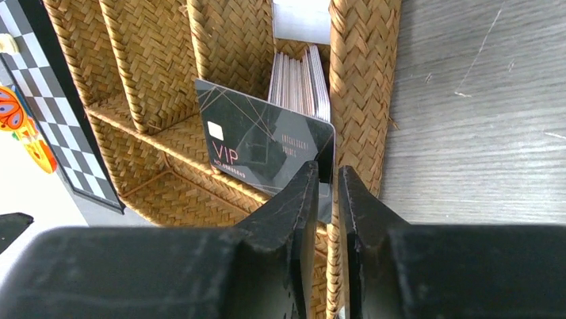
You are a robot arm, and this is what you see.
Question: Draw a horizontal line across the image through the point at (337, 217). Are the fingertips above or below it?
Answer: above

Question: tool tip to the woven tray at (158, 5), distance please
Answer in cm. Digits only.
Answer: 17.9

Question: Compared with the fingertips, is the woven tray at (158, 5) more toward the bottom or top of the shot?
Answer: top

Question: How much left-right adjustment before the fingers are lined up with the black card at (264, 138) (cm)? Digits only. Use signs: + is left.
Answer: 3.0

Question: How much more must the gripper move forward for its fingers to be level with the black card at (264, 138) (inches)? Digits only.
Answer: 0.7

